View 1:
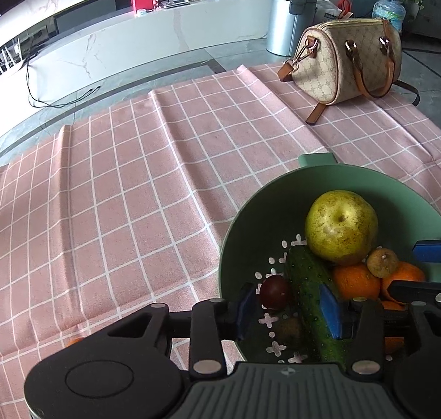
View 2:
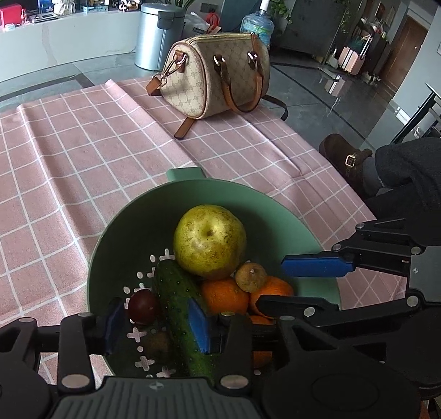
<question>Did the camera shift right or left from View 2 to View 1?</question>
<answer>left</answer>
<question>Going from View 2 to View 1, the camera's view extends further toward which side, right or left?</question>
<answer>left</answer>
